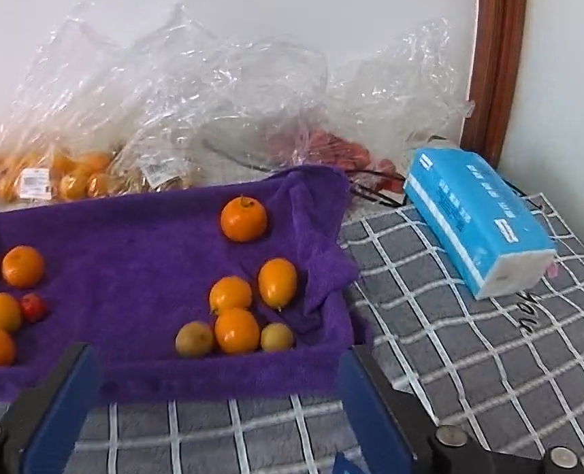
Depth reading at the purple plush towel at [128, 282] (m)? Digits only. 0.348
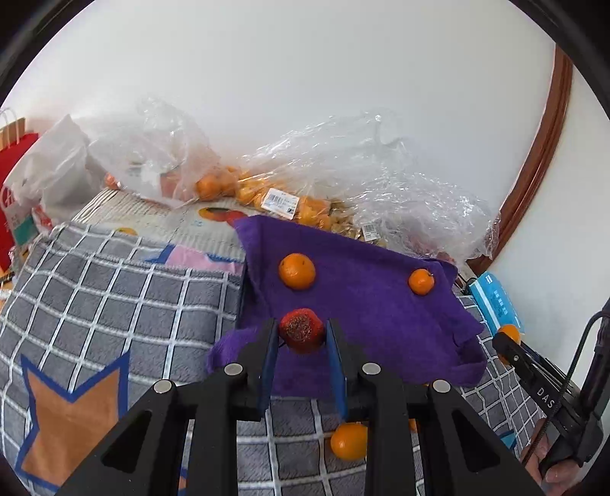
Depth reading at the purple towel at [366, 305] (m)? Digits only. 0.288
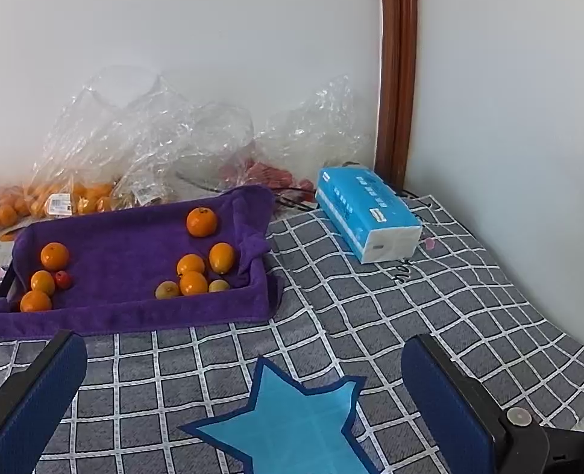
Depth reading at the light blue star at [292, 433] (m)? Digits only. 0.284
